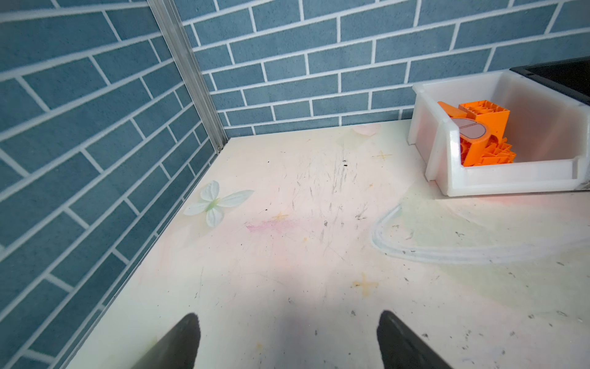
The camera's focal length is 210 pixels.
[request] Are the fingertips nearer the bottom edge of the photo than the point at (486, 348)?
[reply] no
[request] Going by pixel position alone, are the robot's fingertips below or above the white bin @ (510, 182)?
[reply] below
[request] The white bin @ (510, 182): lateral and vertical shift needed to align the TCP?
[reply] 23.3 centimeters to the right, 0.4 centimeters up
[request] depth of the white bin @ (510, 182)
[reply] 21.6 centimeters
